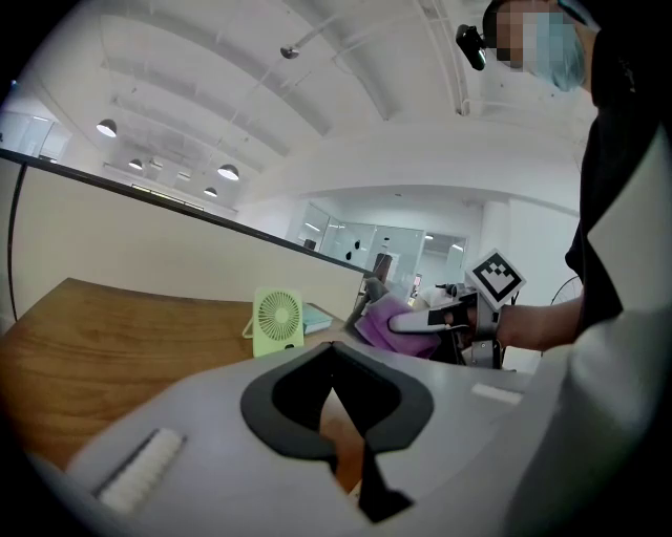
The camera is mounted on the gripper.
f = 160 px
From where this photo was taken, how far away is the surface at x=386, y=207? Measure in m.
around 3.87 meters
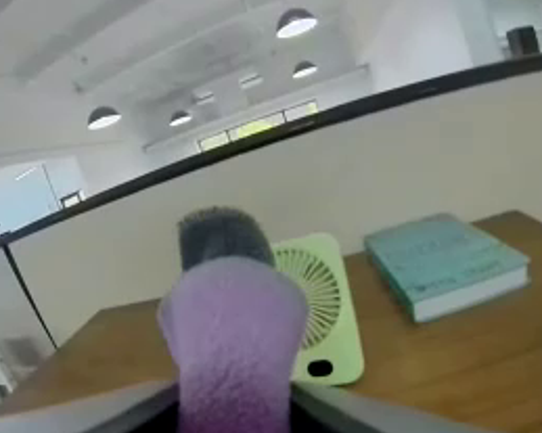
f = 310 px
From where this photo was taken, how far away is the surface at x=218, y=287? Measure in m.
around 0.10 meters
